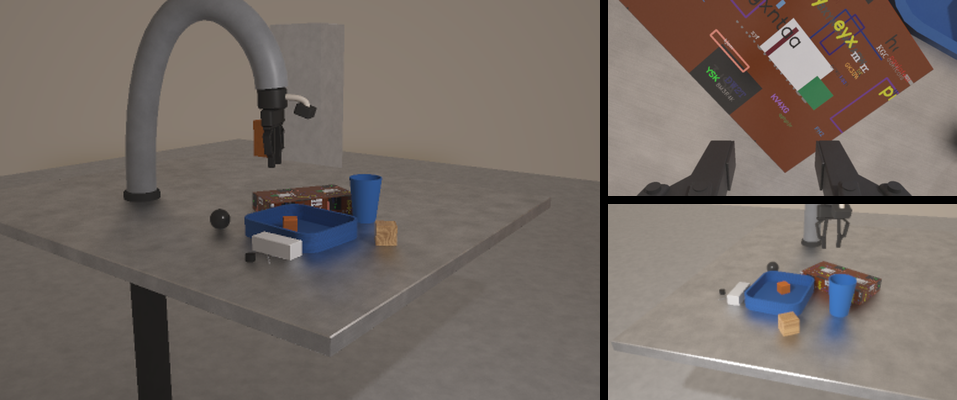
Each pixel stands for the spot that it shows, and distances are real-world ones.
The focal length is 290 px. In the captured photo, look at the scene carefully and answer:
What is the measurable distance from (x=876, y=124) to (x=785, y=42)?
0.115m

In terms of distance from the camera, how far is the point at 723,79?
0.185 m

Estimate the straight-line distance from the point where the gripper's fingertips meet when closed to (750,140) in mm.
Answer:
119

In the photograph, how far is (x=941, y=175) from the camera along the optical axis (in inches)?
10.16

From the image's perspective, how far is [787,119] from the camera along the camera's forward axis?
0.638 feet

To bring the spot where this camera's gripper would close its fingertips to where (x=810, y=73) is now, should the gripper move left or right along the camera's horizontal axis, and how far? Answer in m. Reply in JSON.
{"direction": "right", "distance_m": 0.021}

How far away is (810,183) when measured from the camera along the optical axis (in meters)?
0.261

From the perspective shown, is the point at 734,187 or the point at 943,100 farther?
the point at 734,187

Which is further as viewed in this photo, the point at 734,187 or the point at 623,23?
the point at 734,187

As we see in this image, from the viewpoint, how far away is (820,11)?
171 mm

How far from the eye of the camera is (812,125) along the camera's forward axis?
0.196 meters

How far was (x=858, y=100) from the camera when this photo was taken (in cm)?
19.0

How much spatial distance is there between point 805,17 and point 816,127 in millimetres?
73

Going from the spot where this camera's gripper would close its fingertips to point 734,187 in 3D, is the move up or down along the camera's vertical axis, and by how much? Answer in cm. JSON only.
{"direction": "down", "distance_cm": 5.6}

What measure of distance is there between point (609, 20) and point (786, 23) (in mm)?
136

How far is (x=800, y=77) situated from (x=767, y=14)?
0.146 feet

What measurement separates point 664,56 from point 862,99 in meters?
0.149

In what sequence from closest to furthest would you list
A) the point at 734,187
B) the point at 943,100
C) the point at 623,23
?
the point at 623,23
the point at 943,100
the point at 734,187

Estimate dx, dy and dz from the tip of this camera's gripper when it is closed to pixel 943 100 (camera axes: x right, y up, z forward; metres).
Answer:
(0.133, 0.023, 0.104)

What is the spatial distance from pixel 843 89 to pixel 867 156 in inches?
3.62

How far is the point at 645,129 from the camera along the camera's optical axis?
0.242 meters

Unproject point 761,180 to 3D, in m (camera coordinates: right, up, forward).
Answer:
(-0.019, -0.074, 0.260)

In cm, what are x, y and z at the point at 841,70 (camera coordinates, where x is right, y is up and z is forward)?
(3.7, 1.7, 18.3)

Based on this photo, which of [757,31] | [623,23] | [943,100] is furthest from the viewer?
[943,100]

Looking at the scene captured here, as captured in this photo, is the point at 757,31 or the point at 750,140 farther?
the point at 750,140

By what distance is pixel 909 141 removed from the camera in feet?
0.809

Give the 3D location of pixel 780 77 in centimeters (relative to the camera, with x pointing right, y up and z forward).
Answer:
(-0.1, 1.3, 18.5)
